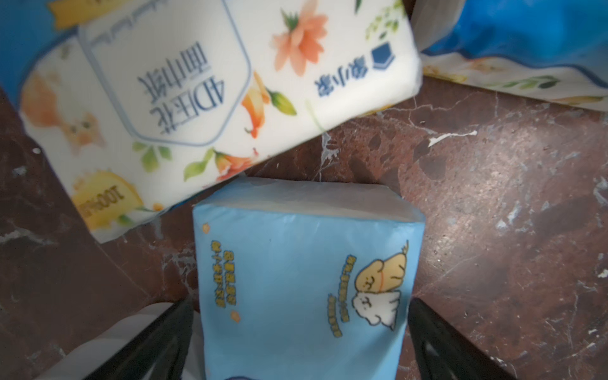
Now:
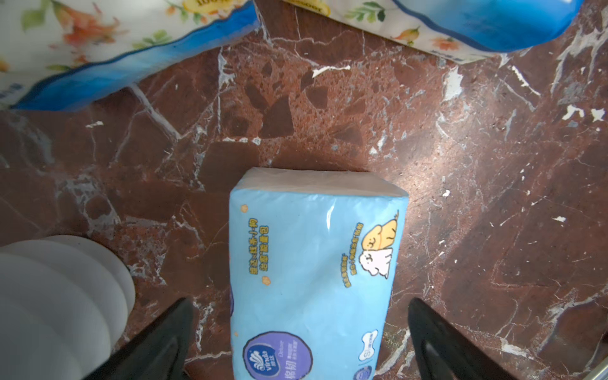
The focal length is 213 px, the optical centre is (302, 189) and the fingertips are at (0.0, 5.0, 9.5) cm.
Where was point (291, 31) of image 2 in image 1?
[406, 100]
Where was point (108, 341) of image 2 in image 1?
out of view
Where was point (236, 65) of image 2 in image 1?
[341, 140]
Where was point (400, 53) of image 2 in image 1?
[546, 111]
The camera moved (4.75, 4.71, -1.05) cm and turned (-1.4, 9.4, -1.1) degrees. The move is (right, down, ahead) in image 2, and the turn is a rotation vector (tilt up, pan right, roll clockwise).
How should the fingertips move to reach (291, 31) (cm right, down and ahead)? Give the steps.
Same point in image 1: (406, 100)
Lens distortion: small
Without the rotation = (406, 100) rotated by (1.4, -9.4, 1.1) degrees = (368, 101)
Parallax in x = 368 - 291 = 77 px
Pixels from centre = 368 - 302 = 66 px
Depth = (focal length × move right - pixels from centre × move ahead) / parallax = (213 × 4.75 - 66 × (-1.05)) / 77 = (1011.75 - (-69.3)) / 77 = 1081.05 / 77 = 14.0 cm
Right of the camera ≈ -0.8 cm
Down from the camera ≈ -9.7 cm
From the fingertips = (right, down, depth) - fingertips = (-0.8, -9.7, 14.0) - (0.0, 5.0, 9.5) = (-0.8, -14.7, 4.5) cm
Between the fingers? no
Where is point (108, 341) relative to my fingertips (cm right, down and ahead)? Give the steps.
Same point in image 1: out of view, so can't triangulate
Depth ≈ 14.3 cm
Right of the camera ≈ -13.1 cm
Down from the camera ≈ 9.6 cm
From the fingertips = (right, down, depth) - fingertips = (-13.1, 9.6, 14.3) - (0.0, 5.0, 9.5) = (-13.1, 4.6, 4.8) cm
Between the fingers? no
